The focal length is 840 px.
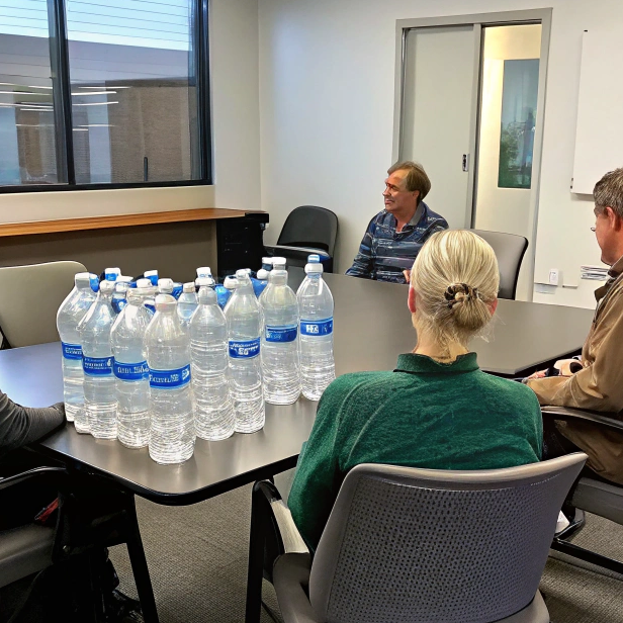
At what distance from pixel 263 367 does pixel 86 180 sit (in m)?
4.33

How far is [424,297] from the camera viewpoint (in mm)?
1502

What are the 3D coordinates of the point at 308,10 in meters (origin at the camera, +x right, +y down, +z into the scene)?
(-0.02, -2.27, 6.46)

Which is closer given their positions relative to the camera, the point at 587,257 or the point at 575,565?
the point at 575,565

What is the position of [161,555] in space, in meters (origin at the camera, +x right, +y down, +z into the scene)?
(-0.50, 0.81, 2.75)

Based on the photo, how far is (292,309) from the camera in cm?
210

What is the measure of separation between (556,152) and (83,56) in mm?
3266

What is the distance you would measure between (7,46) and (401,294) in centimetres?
350

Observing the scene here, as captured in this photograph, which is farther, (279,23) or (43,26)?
(279,23)

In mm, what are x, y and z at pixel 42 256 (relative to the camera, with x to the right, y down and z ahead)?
(-1716, -351, 5355)

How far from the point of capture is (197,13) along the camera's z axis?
6.58 m

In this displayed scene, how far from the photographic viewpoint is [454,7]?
224 inches

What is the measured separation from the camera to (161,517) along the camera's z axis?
303cm

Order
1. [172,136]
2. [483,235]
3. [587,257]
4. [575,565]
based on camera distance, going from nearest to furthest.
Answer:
[575,565] < [483,235] < [587,257] < [172,136]

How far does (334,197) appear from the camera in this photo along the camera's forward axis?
6.54 m

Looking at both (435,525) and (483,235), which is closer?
(435,525)

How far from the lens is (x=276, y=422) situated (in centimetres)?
194

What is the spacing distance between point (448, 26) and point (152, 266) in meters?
2.63

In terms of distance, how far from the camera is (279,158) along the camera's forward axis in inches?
270

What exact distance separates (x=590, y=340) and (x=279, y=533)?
1.07 m

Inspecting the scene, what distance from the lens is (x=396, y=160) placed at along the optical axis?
614 centimetres

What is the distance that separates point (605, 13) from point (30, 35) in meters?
3.61

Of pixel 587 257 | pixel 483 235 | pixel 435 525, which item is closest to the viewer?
pixel 435 525
